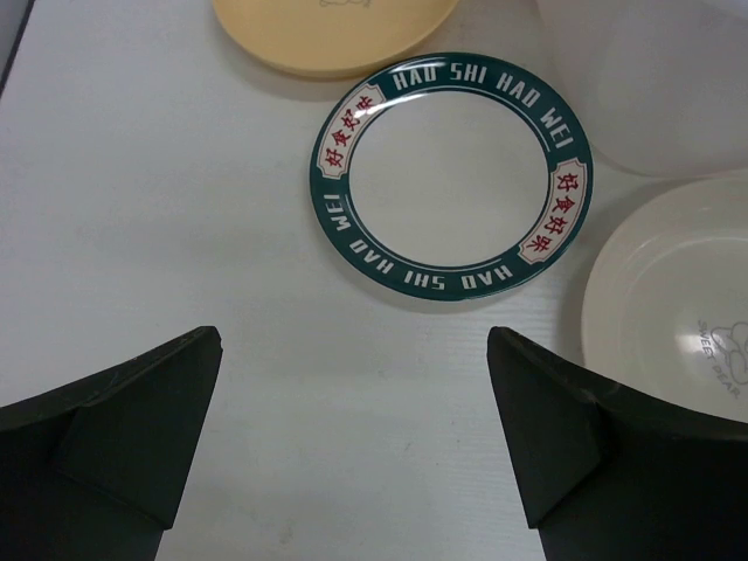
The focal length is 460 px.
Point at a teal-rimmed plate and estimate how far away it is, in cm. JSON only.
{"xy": [451, 175], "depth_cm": 30.9}
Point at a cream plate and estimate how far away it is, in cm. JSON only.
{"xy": [678, 316], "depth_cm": 26.7}
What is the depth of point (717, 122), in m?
0.237
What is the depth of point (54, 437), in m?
0.071
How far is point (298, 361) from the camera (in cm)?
28.5
